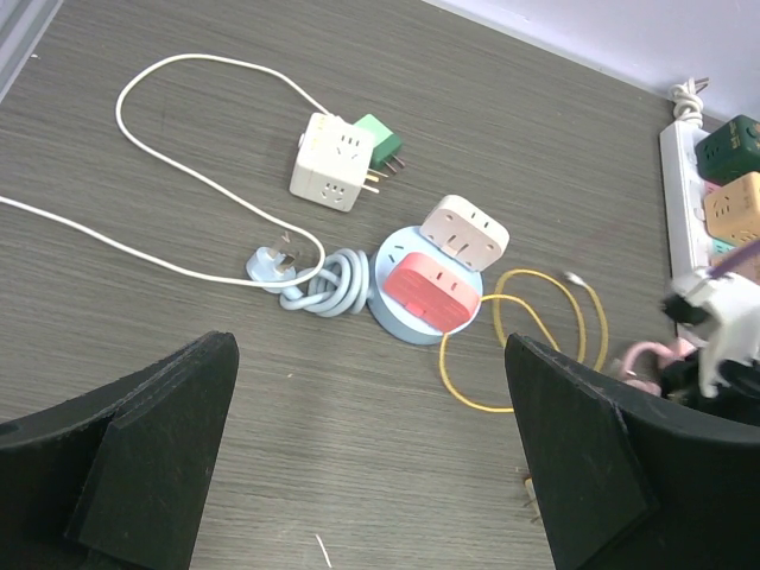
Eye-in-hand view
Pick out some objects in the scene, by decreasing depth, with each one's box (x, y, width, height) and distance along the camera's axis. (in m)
1. white cable: [670, 78, 38, 50], 0.617 m
2. white power strip: [660, 121, 52, 157], 0.545 m
3. green power adapter: [696, 115, 64, 70], 0.522 m
4. beige power adapter: [704, 172, 56, 74], 0.498 m
5. green power adapter: [355, 114, 50, 58], 0.436 m
6. white power adapter: [290, 113, 86, 98], 0.375 m
7. round blue power strip: [368, 227, 115, 117], 0.373 m
8. white power adapter: [420, 195, 89, 77], 0.368 m
9. white cable: [279, 248, 90, 70], 0.346 m
10. red power adapter: [384, 253, 96, 79], 0.335 m

